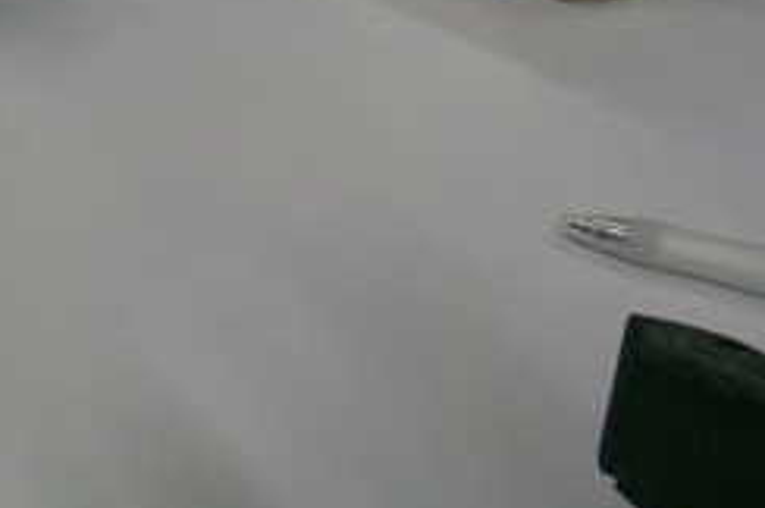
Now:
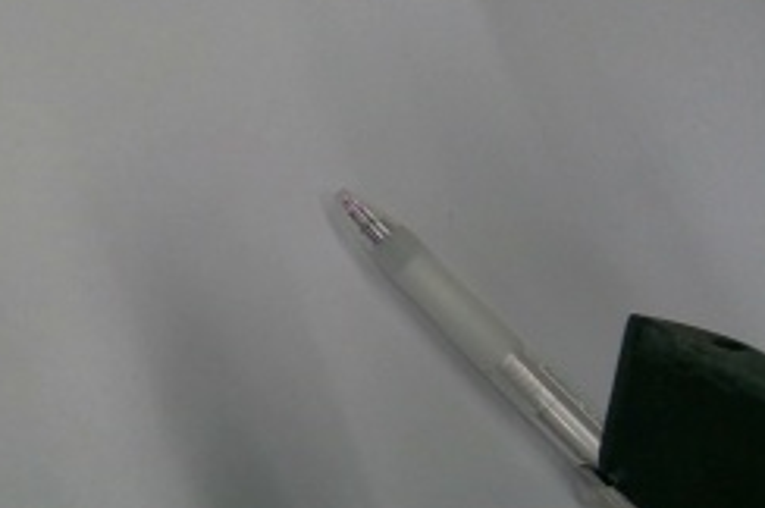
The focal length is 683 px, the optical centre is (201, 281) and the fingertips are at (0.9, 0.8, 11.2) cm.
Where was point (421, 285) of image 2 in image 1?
[681, 256]
